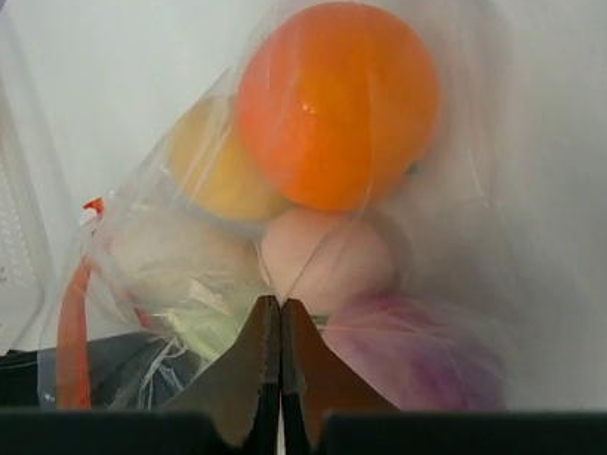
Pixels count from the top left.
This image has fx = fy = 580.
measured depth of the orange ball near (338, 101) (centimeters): 20.3
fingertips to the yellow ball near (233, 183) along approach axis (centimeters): 9.1
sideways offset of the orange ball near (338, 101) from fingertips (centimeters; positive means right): 2.0
